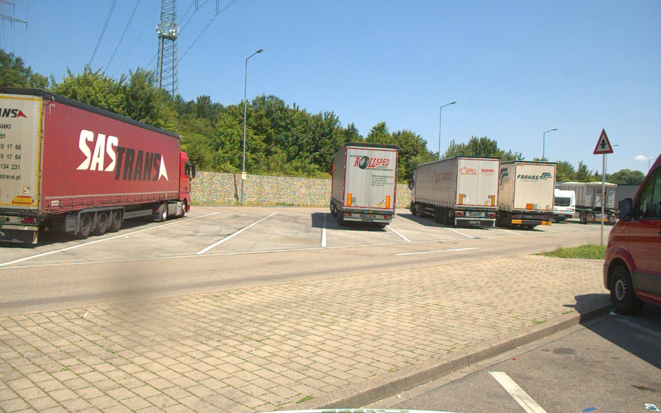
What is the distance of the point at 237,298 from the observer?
7.72 m

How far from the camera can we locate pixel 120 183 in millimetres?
20197

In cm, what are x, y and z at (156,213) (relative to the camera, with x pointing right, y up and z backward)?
(-818, -47, -2540)

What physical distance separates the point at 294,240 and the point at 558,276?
11.1 meters

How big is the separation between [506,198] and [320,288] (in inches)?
1087

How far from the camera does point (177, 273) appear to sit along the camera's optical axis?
1128 cm

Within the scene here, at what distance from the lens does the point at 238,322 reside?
250 inches

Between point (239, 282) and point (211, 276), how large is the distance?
0.99 m

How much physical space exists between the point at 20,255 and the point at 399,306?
10.6m

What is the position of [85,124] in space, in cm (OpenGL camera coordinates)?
(-769, 230, -1705)

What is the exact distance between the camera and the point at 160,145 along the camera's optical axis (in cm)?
2465

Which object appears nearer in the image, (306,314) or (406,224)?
(306,314)

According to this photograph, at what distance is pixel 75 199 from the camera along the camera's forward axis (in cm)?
1663

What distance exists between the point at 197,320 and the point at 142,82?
4214 centimetres

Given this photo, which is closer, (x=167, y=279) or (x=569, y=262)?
(x=167, y=279)

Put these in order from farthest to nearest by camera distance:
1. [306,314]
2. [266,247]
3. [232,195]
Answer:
[232,195] > [266,247] > [306,314]

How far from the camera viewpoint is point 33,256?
13.6 m

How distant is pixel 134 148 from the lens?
21449 mm

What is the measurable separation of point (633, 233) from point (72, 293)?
332 inches

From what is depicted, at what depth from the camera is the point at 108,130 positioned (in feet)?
61.9

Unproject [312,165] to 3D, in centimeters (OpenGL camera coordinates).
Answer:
(-240, 372, -5769)

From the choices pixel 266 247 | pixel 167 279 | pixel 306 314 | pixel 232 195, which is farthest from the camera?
pixel 232 195

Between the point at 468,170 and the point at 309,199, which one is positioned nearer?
the point at 468,170
